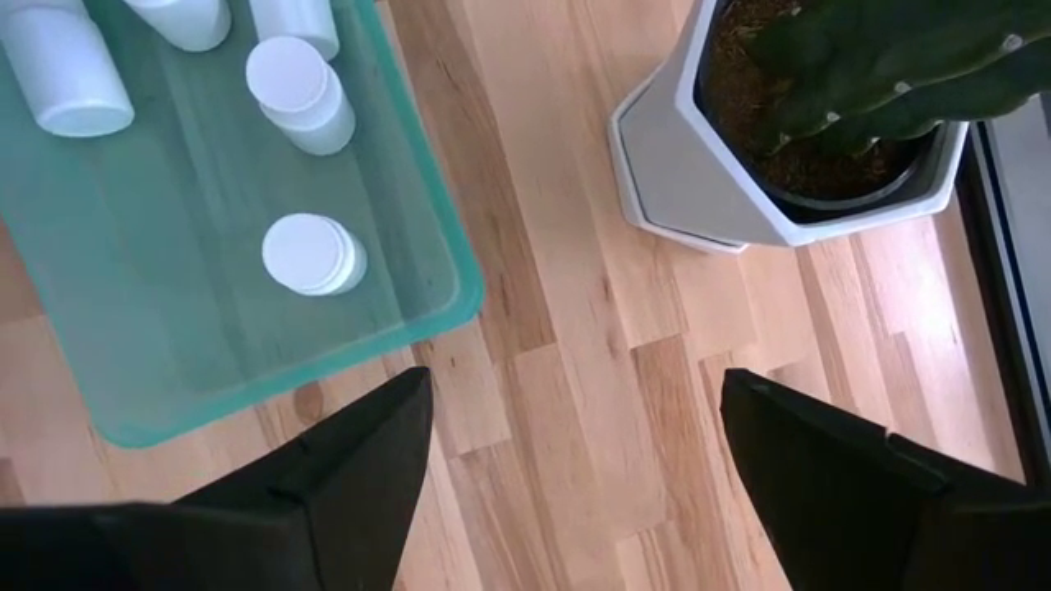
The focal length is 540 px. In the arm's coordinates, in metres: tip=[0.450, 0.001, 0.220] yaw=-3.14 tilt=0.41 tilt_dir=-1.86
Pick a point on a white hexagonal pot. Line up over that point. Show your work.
White hexagonal pot: pixel (772, 181)
Going straight down, the gripper lands at: (507, 338)
Error right in the image ≈ 0.107 m
Error up in the image ≈ 0.074 m
Image right, in the arm's axes = (cos(yaw), sin(yaw)) = (cos(-3.14), sin(-3.14)) = (-1.000, -0.002)
Image up, in the arm's axes = (-sin(yaw), cos(yaw)) = (0.002, -1.000)
Move = error right × image right + error up × image up = 0.107 × (-1.000, -0.002) + 0.074 × (0.002, -1.000) = (-0.107, -0.074) m
New position = tip + move = (0.450, 0.001) + (-0.107, -0.074) = (0.343, -0.073) m
Distance to move = √((-0.107)² + (-0.074)²) = 0.130 m
Lined up to begin with (within 0.02 m)? 0.130 ≥ 0.02, so no
